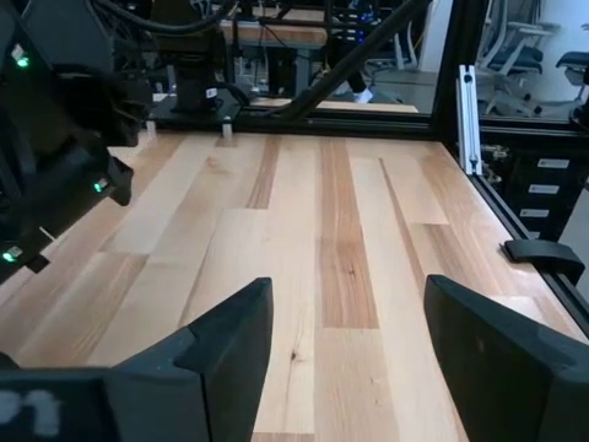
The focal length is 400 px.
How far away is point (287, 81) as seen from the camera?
215.2 centimetres

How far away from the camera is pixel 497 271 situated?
0.321m

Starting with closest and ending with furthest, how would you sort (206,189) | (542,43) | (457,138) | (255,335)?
(255,335) → (206,189) → (457,138) → (542,43)

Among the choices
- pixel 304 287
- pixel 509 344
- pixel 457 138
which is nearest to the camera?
pixel 509 344

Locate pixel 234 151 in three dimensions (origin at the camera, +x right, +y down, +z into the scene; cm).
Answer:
(-7.9, -9.3, 53.9)

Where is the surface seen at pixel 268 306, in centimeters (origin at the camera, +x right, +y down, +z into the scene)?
(-0.6, 2.0, 9.5)

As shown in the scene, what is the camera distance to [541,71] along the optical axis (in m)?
3.606

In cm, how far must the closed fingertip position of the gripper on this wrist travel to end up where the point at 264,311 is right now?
2.9

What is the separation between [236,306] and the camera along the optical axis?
0.086 metres

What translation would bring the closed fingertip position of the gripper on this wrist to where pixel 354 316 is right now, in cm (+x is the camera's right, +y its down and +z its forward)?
(2.6, 4.7, 17.0)

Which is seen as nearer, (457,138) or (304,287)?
(304,287)

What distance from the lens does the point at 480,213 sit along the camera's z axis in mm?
407

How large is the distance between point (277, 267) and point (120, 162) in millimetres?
139

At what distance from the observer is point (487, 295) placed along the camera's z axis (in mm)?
297

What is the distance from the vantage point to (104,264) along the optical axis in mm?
326

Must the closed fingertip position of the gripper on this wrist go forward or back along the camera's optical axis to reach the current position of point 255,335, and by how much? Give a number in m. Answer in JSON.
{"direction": "back", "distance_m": 0.023}

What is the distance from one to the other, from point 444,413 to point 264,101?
60.1cm

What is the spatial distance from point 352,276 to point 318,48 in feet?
5.628

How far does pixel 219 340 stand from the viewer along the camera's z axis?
0.069 m

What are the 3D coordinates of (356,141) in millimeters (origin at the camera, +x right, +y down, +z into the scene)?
(92, -116, 583)

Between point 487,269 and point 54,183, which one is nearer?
point 54,183

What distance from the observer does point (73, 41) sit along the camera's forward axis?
0.223 m

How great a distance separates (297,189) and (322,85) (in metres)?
0.204

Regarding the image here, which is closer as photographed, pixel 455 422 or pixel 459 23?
pixel 455 422

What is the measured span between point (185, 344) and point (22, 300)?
28.2cm

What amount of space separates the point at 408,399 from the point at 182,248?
218mm

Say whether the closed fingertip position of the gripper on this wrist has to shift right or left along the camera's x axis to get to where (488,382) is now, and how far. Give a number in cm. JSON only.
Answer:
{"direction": "right", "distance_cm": 2.0}
